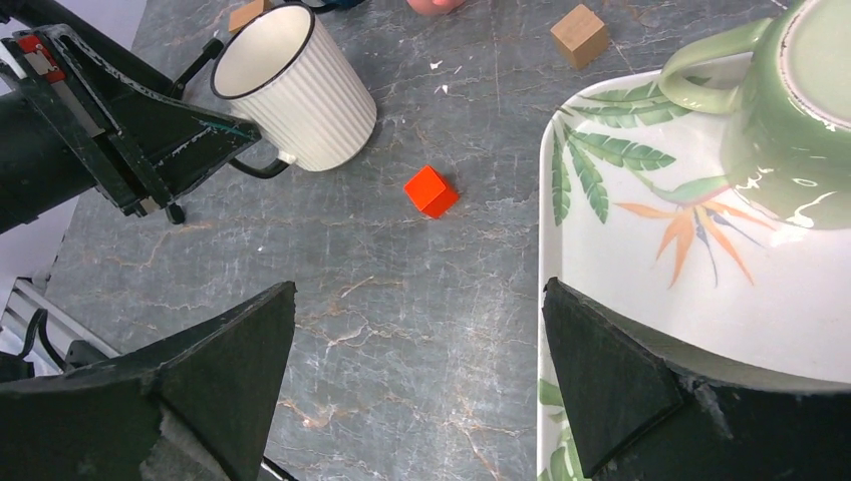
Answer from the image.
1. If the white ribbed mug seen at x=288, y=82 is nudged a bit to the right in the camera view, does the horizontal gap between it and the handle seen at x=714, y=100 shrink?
Yes.
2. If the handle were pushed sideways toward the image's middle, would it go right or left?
Left.
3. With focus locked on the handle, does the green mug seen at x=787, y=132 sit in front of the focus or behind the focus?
In front of the focus.
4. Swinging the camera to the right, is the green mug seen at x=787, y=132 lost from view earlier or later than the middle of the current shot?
Later.
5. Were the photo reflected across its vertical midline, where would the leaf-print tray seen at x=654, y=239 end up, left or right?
Left.
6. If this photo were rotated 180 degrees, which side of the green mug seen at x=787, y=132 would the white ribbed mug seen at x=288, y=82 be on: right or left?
Right.
